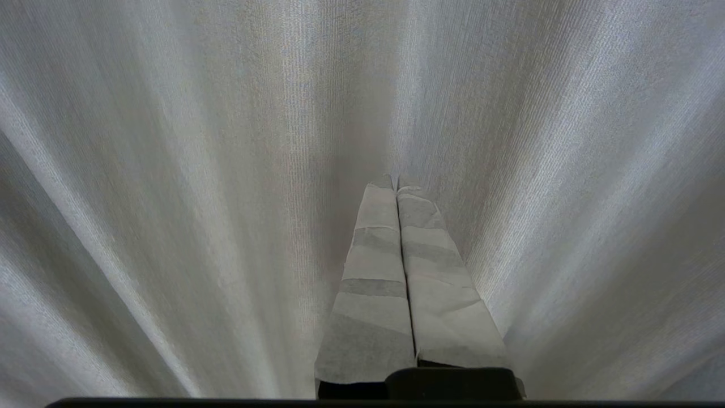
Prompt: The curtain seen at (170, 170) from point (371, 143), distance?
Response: 8.9 in

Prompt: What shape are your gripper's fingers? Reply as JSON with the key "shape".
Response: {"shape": "long and flat-sided, narrowing toward the tips"}

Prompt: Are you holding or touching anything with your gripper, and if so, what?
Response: Possibly the fabric; contact is unclear

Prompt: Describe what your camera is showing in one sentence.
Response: Two gripper fingers wrapped in pale, tape-like material point toward a light grey or whitish fabric that hangs in folds and fills the view.

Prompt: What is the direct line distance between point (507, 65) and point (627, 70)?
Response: 4.5 in

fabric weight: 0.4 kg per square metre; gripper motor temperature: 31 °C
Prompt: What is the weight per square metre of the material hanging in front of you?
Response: 0.4 kg per square metre

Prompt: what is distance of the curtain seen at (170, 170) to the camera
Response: 16.0 in

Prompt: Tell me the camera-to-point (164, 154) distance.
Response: 15.4 in

